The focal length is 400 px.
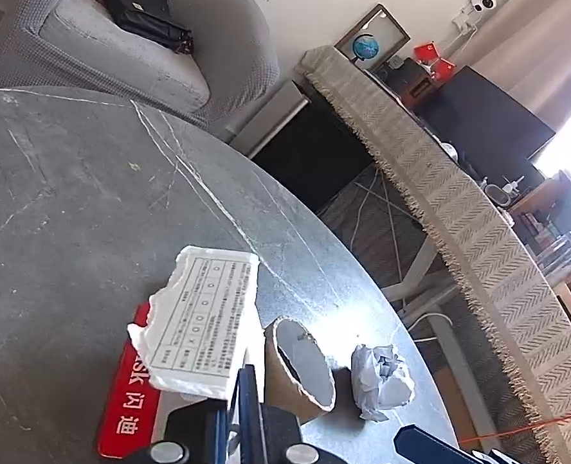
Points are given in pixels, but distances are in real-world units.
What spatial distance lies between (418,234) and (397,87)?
2.209 feet

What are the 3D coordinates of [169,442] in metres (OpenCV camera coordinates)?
(-0.025, 0.046, 0.075)

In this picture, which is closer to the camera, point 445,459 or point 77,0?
point 445,459

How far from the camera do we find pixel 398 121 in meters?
1.190

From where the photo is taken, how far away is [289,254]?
31.1 cm

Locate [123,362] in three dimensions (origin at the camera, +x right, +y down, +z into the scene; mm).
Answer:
(-60, 49, 134)

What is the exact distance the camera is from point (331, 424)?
207 mm

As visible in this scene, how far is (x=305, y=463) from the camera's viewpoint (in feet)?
0.234

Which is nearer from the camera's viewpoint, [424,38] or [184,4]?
[184,4]

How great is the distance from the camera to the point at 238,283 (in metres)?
0.136

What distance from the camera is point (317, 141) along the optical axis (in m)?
1.598

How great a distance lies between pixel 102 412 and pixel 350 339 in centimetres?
21.4

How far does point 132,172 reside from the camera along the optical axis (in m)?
0.226

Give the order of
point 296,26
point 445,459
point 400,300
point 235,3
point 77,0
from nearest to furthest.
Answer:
point 445,459, point 77,0, point 235,3, point 400,300, point 296,26

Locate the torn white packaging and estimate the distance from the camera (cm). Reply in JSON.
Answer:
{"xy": [207, 329], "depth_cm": 11.4}

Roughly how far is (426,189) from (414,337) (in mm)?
474

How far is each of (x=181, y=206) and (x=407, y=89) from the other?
1657mm

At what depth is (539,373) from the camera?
65.8 cm
